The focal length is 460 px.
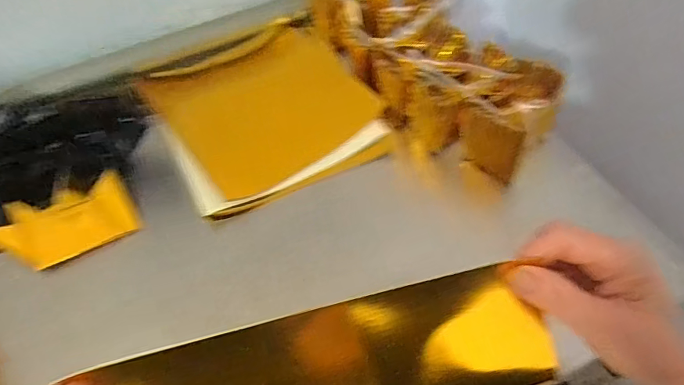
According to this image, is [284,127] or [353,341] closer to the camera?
[353,341]

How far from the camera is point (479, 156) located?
48.4 centimetres

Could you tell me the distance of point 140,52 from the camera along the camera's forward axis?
64.4 centimetres

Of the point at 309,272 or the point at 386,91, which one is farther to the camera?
the point at 386,91

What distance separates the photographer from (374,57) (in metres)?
0.514

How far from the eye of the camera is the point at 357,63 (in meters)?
0.538

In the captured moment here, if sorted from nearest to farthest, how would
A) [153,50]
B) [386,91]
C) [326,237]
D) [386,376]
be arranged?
[386,376] < [326,237] < [386,91] < [153,50]

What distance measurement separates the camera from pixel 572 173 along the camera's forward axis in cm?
46.2

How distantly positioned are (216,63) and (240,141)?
111 mm

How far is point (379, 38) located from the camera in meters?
0.552

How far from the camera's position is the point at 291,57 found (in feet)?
2.247

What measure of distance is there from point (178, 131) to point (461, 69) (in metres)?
0.386

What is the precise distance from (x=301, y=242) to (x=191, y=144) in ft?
0.929

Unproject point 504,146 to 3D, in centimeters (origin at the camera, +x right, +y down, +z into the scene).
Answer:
(15.7, -4.5, 43.9)

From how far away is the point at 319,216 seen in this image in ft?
1.578

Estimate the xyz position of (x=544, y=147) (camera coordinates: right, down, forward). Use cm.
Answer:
(21.7, -4.8, 48.1)

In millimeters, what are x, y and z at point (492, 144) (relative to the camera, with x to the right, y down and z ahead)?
(151, -47, 455)

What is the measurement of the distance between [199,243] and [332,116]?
1.016ft

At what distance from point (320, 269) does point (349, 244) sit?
0.039 m

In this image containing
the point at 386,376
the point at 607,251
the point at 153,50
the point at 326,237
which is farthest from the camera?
the point at 153,50

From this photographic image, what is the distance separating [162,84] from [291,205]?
0.939 ft

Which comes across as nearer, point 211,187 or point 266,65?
point 211,187

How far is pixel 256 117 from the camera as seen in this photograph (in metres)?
0.693
